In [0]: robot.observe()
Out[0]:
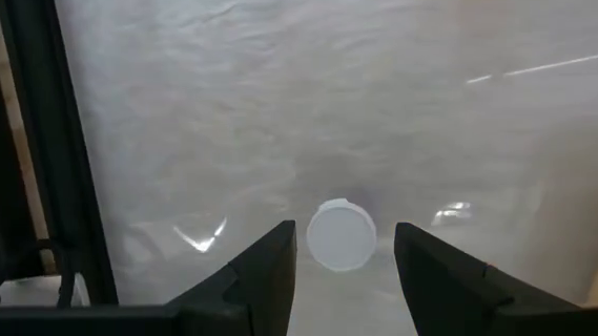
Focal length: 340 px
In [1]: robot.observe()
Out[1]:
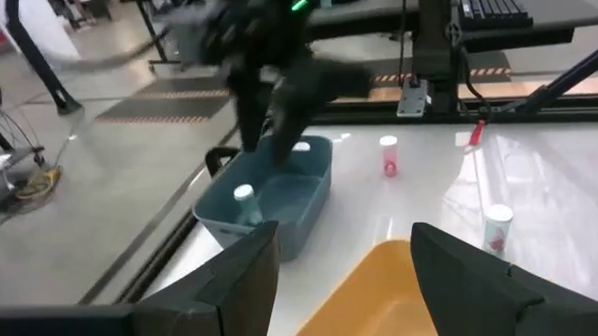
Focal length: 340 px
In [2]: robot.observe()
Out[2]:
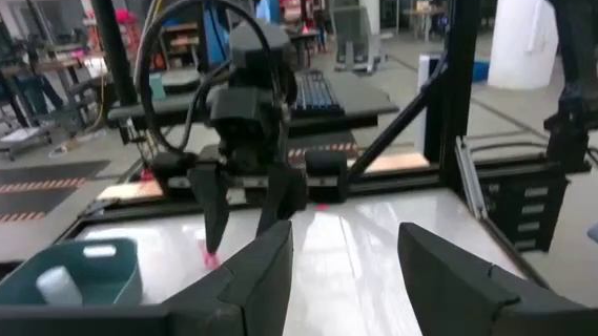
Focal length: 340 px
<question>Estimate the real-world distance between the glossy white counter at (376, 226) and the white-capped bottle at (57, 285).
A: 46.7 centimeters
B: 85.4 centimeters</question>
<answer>A: 46.7 centimeters</answer>
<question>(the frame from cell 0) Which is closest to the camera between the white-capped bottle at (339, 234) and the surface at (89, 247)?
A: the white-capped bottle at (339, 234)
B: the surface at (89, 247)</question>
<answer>A: the white-capped bottle at (339, 234)</answer>
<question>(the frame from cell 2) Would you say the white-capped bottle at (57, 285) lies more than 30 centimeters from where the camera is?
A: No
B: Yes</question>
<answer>B: Yes</answer>
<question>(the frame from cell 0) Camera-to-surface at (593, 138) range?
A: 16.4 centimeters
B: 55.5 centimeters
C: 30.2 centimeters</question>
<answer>A: 16.4 centimeters</answer>
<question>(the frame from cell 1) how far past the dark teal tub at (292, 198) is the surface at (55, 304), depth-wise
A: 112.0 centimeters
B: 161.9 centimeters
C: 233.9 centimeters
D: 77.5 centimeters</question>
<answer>A: 112.0 centimeters</answer>
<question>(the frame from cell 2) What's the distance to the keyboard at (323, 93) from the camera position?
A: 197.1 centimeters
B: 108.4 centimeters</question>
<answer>B: 108.4 centimeters</answer>
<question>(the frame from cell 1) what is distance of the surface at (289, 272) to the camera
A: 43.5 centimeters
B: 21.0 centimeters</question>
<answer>A: 43.5 centimeters</answer>
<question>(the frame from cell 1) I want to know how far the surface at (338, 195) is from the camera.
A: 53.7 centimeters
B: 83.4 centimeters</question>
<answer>A: 53.7 centimeters</answer>
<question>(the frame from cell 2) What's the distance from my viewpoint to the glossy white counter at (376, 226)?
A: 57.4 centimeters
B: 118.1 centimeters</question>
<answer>A: 57.4 centimeters</answer>
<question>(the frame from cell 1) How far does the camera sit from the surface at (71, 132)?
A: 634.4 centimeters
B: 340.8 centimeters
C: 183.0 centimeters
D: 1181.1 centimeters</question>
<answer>B: 340.8 centimeters</answer>
